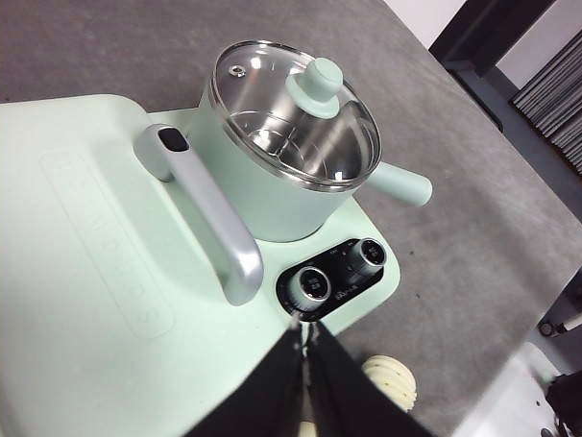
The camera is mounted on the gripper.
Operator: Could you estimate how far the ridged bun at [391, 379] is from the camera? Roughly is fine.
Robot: 41 cm.
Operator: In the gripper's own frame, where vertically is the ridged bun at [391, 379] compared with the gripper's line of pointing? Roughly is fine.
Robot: 20 cm down.
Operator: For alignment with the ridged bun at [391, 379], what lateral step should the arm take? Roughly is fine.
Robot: 8 cm right.
